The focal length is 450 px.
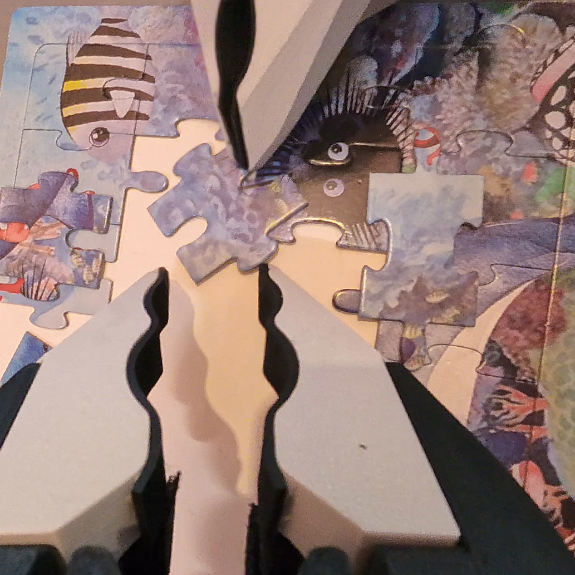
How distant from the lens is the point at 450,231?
15.4 centimetres

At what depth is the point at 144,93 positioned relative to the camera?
166mm

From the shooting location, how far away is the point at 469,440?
81 mm

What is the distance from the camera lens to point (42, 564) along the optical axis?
2.10 inches

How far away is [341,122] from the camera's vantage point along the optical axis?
161 millimetres

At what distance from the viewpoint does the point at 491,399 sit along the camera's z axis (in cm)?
14.8

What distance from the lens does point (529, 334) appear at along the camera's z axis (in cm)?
15.0

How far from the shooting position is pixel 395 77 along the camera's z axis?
0.162m

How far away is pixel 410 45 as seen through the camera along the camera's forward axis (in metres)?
0.163
